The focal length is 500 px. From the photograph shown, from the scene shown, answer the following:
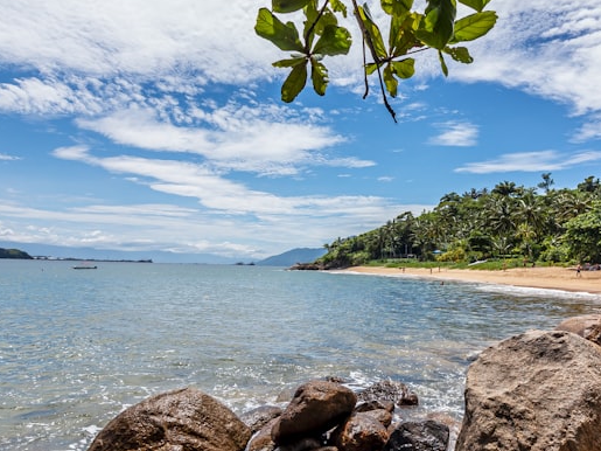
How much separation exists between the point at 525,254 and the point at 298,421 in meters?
60.8

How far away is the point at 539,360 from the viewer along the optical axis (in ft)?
14.9

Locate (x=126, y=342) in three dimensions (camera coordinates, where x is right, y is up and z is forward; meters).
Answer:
(-5.69, -3.94, 17.31)

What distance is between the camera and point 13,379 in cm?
1212

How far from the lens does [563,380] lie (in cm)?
422

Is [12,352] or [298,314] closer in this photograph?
[12,352]

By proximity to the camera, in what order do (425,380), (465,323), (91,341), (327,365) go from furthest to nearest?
(465,323) → (91,341) → (327,365) → (425,380)

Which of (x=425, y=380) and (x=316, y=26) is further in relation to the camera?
(x=425, y=380)

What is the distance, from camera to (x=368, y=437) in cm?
712

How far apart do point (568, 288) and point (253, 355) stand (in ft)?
104

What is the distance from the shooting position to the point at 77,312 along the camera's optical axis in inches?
1043

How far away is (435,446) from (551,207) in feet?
210

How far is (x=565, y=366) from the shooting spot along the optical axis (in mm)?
4327

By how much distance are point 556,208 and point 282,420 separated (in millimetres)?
62551

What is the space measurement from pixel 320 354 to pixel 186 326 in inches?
322

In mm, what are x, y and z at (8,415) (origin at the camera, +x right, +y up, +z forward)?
(-5146, -3406, 9475)

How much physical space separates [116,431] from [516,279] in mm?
46154

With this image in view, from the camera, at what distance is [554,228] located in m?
61.3

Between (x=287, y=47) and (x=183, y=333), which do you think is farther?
(x=183, y=333)

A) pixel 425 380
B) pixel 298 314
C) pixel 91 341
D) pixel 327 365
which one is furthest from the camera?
pixel 298 314

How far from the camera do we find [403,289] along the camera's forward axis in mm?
44409

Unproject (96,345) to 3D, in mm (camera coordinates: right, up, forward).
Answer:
(-6444, -3865, 16752)

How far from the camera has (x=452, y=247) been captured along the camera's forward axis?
77639 mm
